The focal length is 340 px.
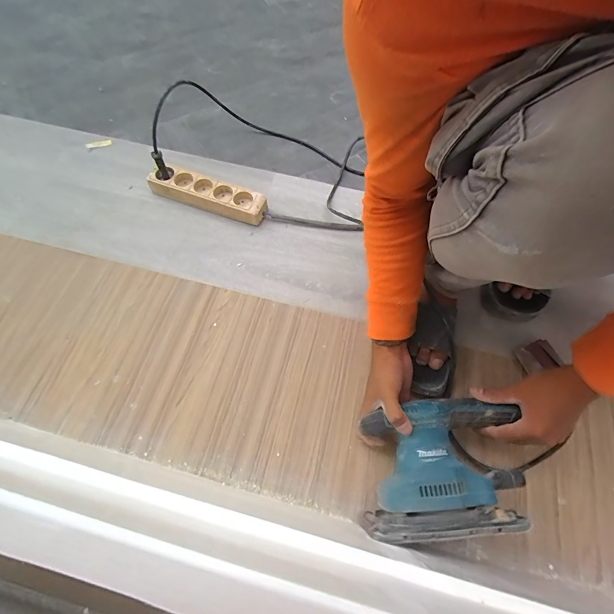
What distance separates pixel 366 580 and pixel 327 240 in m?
0.530

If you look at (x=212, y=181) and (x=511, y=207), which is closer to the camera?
(x=511, y=207)

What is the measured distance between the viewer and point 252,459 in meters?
0.499

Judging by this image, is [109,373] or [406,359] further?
[109,373]

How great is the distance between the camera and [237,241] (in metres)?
0.666

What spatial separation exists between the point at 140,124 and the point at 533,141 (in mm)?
880

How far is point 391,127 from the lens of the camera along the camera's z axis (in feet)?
1.003

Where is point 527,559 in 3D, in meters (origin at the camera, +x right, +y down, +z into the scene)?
(0.299, 0.342, 0.458)

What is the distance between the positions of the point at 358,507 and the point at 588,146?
483 millimetres

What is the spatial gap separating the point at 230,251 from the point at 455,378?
462 millimetres

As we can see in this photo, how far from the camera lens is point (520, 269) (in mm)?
225

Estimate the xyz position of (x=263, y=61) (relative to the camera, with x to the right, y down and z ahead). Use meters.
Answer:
(-0.117, -0.666, 0.918)

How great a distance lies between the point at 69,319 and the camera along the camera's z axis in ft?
1.921

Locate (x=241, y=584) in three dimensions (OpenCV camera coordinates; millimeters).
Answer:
(-41, 174, 211)

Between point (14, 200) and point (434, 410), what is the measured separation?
34.71 inches

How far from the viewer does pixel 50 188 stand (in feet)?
2.336

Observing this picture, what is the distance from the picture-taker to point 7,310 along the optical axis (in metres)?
0.591

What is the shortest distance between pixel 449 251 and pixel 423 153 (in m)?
0.104

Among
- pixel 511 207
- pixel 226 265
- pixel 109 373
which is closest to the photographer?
pixel 511 207

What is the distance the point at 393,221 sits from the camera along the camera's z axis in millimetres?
438

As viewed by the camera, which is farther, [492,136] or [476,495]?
[476,495]

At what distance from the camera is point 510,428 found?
0.445 m

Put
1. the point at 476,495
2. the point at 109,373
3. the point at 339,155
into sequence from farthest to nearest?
the point at 339,155, the point at 109,373, the point at 476,495
